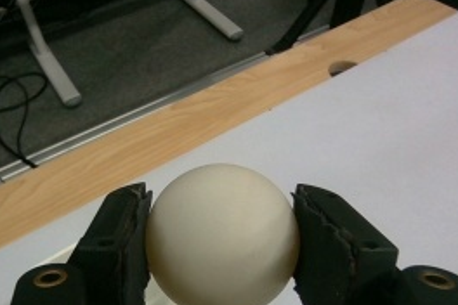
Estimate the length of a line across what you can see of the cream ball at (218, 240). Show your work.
Physical size: about 3.7 cm
Opposite edges: (148, 240), (299, 240)
Size in the image = 299 - 148 = 151 px
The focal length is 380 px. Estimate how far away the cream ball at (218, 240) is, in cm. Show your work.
Distance = focal length * physical size / size in the image = 380 * 3.7 / 151 = 9.3 cm
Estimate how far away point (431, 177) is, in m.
0.376
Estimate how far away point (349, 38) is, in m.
0.552
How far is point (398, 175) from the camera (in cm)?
37.9
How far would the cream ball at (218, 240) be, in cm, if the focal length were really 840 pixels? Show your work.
Distance = focal length * physical size / size in the image = 840 * 3.7 / 151 = 20.6 cm
